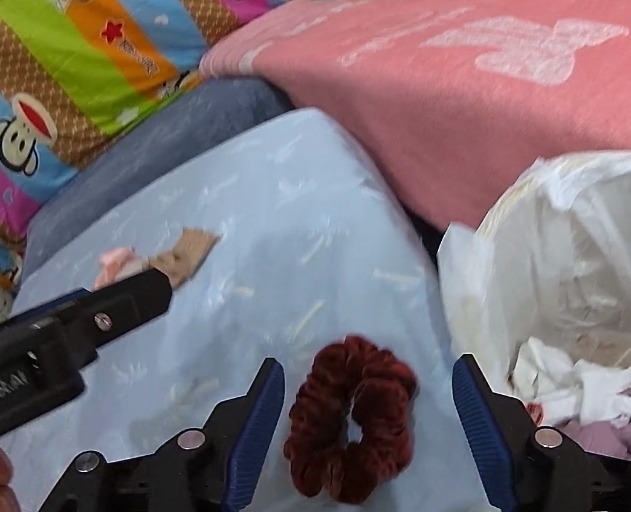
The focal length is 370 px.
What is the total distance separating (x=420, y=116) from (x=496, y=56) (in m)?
0.114

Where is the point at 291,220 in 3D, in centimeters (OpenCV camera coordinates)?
(-2.1, -3.1, 33.2)

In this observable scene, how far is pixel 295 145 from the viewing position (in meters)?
0.432

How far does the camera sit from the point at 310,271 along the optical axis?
0.280m

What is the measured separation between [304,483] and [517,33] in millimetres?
527

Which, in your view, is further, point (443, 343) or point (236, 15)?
point (236, 15)

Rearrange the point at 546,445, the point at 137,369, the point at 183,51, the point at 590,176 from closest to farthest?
1. the point at 546,445
2. the point at 590,176
3. the point at 137,369
4. the point at 183,51

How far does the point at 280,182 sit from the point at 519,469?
356 mm

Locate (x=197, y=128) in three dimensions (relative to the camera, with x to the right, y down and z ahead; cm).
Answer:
(-24.9, -26.3, 72.0)

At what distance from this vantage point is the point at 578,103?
241 millimetres

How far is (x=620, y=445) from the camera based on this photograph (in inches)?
7.13

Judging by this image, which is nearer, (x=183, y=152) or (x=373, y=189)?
(x=373, y=189)

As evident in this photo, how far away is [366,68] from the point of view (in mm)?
439

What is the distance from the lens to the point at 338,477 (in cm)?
15.3

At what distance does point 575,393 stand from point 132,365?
372 millimetres

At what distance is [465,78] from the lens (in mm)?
326

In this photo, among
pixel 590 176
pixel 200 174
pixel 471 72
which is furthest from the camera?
pixel 200 174

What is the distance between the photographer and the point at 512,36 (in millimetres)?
366

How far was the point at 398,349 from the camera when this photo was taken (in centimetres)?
20.8

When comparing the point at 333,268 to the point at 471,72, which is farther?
the point at 471,72

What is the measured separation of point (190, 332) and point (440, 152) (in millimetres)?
329

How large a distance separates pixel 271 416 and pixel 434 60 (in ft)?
1.323

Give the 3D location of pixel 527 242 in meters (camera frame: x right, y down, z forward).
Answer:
(0.153, -0.012, 0.241)
